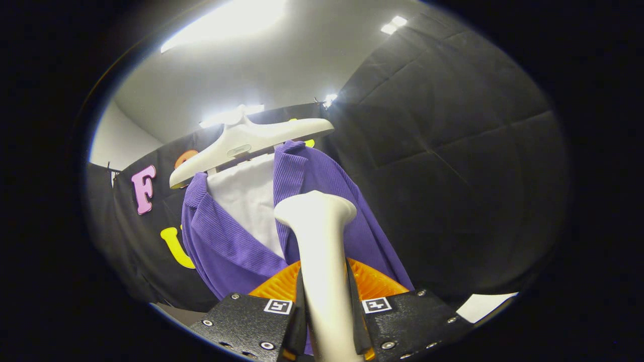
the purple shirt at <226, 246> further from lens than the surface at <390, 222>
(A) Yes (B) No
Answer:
(B) No
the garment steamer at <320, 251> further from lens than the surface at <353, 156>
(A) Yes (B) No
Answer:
(B) No
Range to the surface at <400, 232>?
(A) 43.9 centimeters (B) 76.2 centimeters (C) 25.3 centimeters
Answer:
(B) 76.2 centimeters
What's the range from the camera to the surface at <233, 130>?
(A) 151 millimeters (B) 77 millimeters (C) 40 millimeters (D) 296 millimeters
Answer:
(D) 296 millimeters
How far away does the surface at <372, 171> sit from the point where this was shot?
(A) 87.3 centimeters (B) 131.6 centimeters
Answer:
(A) 87.3 centimeters
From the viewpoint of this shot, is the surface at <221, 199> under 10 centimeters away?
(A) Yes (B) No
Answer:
(B) No
